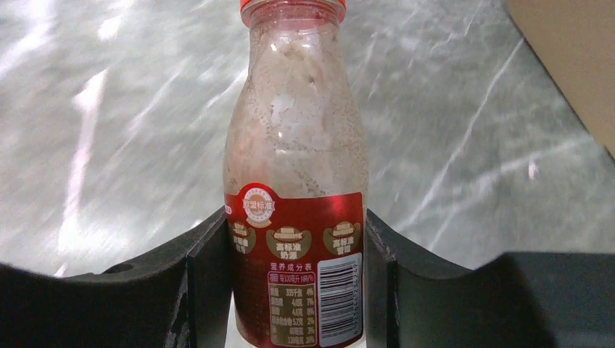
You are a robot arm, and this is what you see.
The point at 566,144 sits 7.6 in from the camera.
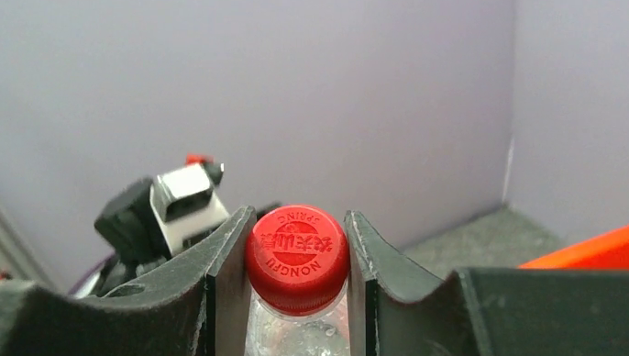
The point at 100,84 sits 24.0 in from the camera.
